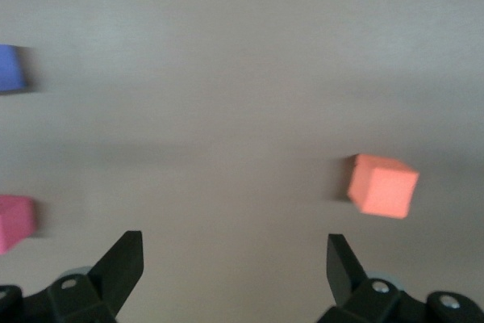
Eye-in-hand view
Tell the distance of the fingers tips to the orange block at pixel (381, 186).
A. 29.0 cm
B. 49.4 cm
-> A. 29.0 cm
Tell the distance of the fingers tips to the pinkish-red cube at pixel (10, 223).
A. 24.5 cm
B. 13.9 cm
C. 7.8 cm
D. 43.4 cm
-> D. 43.4 cm
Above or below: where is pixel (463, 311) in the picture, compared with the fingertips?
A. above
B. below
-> B. below
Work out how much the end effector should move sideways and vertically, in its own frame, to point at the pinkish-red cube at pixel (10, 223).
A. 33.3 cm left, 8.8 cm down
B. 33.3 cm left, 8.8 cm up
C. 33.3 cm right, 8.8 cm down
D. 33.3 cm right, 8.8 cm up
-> A. 33.3 cm left, 8.8 cm down
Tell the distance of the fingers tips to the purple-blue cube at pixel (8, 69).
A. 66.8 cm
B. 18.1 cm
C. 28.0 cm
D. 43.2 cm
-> D. 43.2 cm
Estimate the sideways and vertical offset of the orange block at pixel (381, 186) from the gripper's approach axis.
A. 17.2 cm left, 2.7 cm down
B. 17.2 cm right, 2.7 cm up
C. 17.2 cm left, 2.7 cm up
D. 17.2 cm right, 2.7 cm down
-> D. 17.2 cm right, 2.7 cm down
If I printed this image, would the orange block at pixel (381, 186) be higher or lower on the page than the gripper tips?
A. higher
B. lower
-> A. higher
